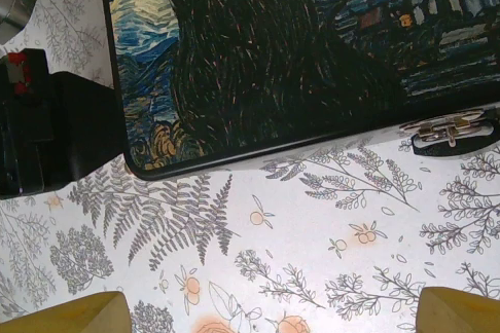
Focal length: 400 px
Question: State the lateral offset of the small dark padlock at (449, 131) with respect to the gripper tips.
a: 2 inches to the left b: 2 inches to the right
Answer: b

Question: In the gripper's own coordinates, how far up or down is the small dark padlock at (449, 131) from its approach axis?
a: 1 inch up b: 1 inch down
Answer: a

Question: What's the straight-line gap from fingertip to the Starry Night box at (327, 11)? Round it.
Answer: 3 inches

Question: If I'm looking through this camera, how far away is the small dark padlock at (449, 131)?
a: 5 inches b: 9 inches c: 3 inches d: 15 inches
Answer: a

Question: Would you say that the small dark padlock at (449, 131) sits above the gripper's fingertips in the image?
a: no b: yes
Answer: b

